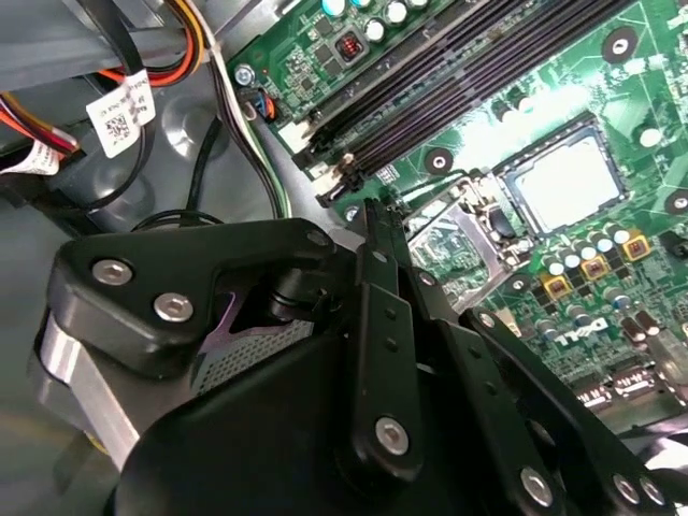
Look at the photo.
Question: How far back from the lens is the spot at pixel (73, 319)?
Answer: About 7.1 cm from the camera.

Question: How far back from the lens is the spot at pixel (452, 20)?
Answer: About 14.4 cm from the camera.

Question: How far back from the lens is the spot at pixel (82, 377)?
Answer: About 7.4 cm from the camera.

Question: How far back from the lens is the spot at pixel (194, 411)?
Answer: About 6.1 cm from the camera.

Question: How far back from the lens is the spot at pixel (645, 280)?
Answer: About 20.2 cm from the camera.

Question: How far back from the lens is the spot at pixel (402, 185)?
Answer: About 18.5 cm from the camera.

